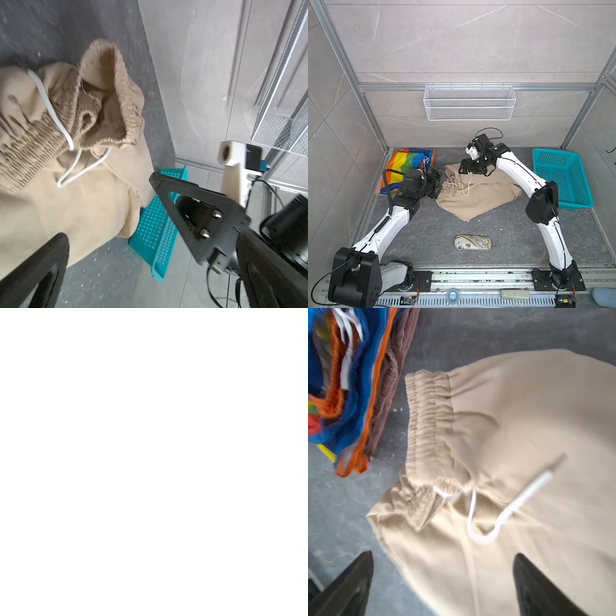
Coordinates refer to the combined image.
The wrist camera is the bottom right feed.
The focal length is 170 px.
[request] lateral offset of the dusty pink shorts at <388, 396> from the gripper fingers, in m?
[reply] 0.088 m left
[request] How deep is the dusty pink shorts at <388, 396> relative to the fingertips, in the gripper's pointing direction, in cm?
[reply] 24.1 cm
